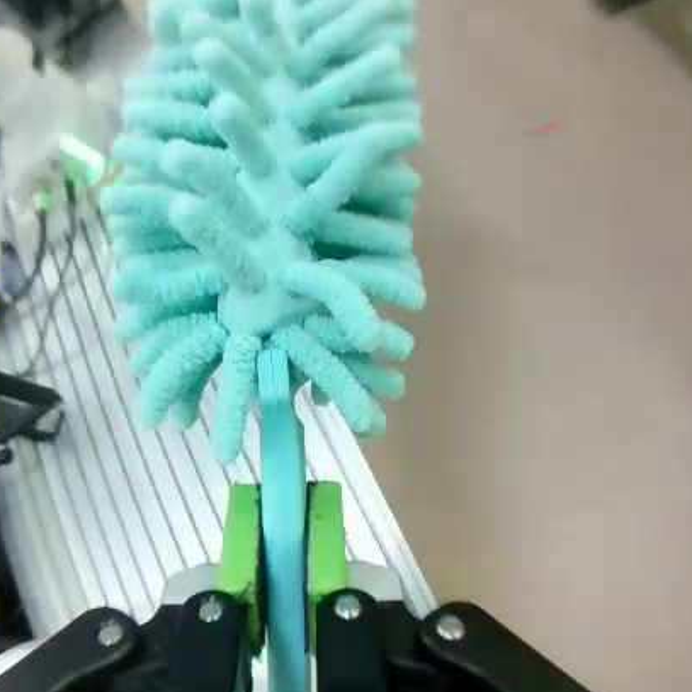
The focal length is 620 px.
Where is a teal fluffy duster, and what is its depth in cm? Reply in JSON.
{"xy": [260, 206], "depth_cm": 11.9}
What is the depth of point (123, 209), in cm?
12.8
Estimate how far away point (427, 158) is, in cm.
51.5
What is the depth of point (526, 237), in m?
0.467
